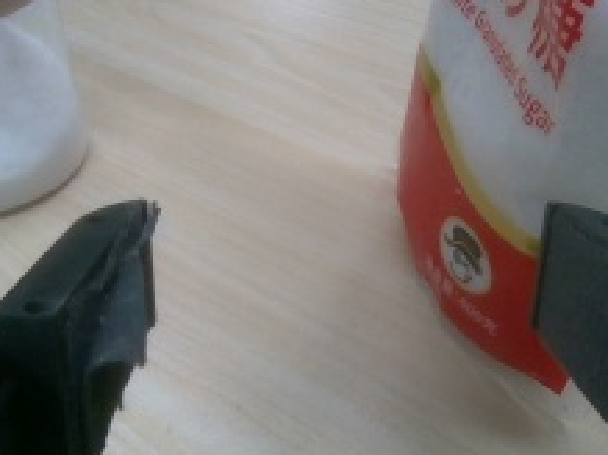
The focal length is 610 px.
[request] Does the bag located at (587,73) appear deeper in the image than the spot at pixel (362,403)?
[reply] no
[request] Give me the depth of the spot at pixel (564,448). Answer in inches. Number only.
[reply] 6.7
[request] The spot at pixel (229,26) is it farther from camera than the spot at pixel (356,251)?
[reply] yes
[request] Compare the spot at pixel (542,67) with the spot at pixel (284,123): which one is closer to the camera?
[reply] spot at pixel (542,67)
[request] Tell me the distance between the camera and the spot at pixel (570,253). Answer in inches. Number only.
[reply] 3.7
[request] Please determine how far apart the bag located at (587,73) and the spot at pixel (564,448) are. Answer in inches. Number only.
[reply] 4.3
